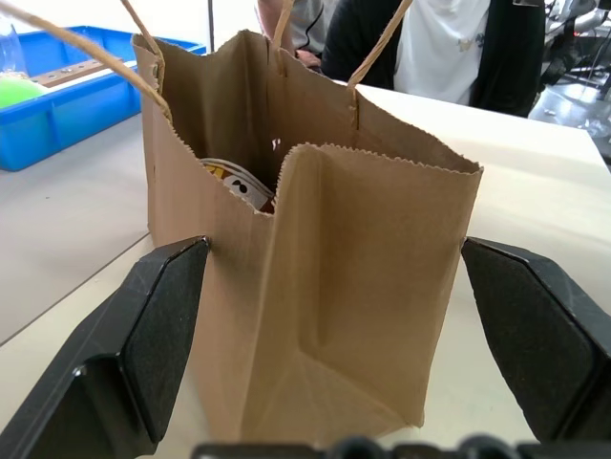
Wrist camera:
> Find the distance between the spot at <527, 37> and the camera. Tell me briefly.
I'd estimate 84.9 cm.
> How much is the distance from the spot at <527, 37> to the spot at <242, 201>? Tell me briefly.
The distance is about 101.7 cm.
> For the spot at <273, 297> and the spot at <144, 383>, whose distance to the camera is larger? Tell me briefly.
The spot at <273, 297> is the more distant one.
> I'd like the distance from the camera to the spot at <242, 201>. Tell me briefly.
Looks like 9.5 cm.
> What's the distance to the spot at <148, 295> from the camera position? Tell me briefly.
Approximately 6.8 cm.
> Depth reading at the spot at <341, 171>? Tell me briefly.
Roughly 10.3 cm from the viewpoint.
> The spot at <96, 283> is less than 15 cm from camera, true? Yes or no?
no
